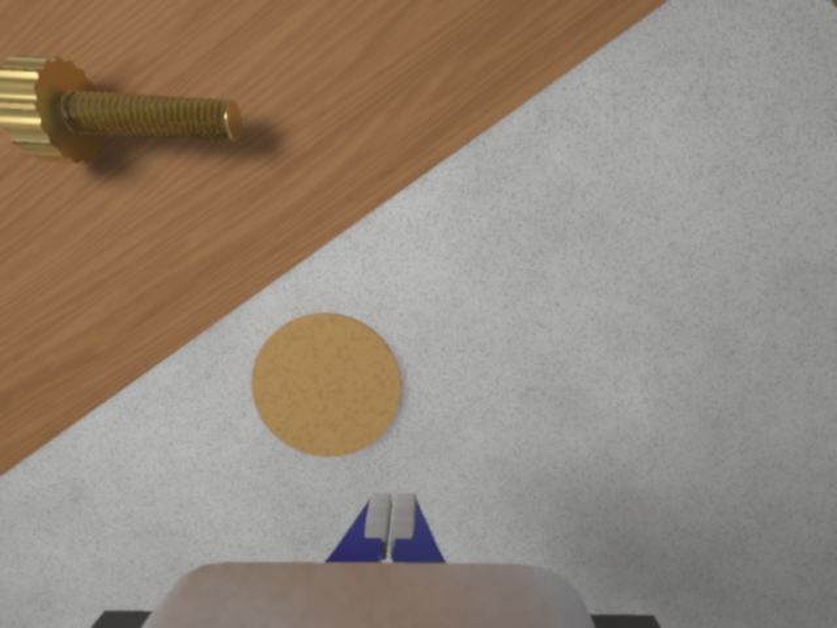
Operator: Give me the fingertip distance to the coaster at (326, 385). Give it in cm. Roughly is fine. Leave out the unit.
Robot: 12
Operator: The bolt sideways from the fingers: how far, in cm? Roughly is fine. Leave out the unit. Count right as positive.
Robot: -16
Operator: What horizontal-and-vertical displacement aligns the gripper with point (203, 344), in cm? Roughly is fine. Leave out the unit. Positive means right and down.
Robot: (-12, -3)
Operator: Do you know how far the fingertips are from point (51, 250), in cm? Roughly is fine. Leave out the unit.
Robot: 25
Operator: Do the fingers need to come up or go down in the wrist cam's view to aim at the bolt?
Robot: up
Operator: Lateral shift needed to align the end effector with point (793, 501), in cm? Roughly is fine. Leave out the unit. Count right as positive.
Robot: 24
